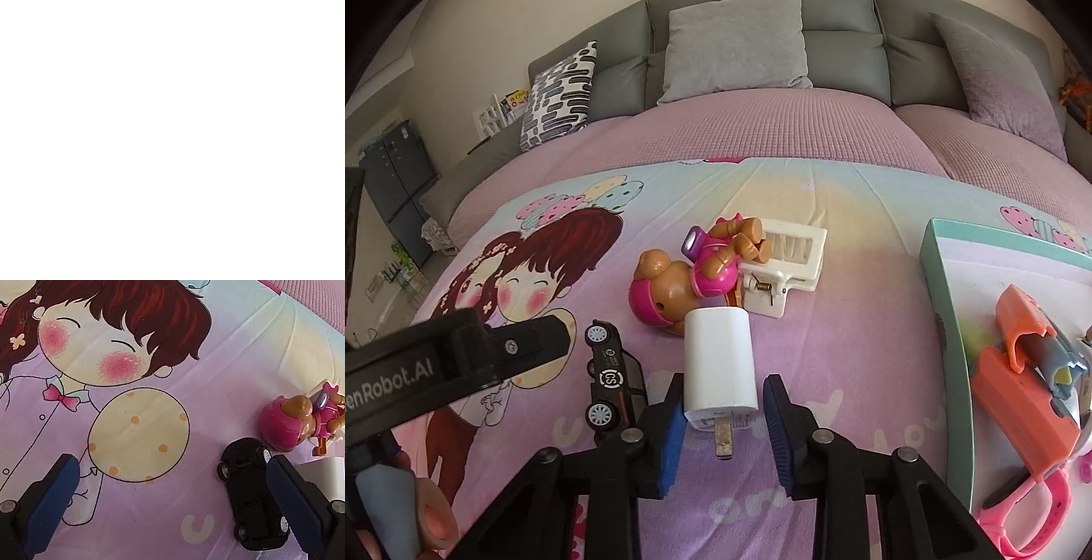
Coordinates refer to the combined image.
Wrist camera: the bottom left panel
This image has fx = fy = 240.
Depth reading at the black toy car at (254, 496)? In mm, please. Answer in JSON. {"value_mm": 133}
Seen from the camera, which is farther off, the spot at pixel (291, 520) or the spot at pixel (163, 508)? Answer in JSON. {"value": "spot at pixel (163, 508)"}
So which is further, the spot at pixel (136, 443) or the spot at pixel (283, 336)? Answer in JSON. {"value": "spot at pixel (283, 336)"}
